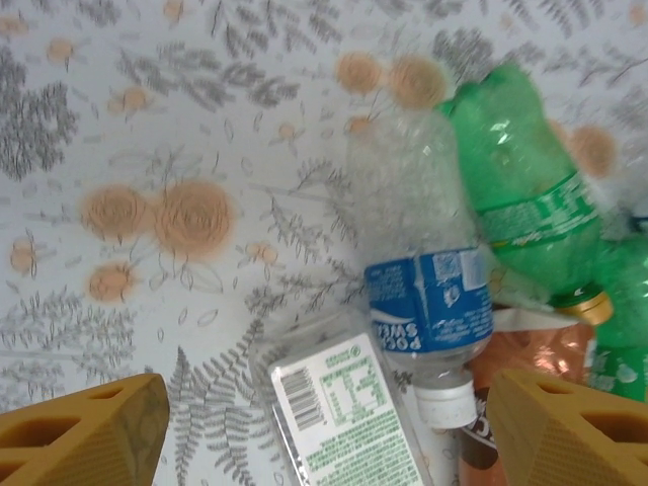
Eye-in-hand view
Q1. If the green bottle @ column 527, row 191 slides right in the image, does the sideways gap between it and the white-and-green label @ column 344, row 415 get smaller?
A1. no

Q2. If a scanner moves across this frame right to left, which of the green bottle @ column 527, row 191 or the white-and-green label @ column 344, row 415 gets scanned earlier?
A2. the green bottle

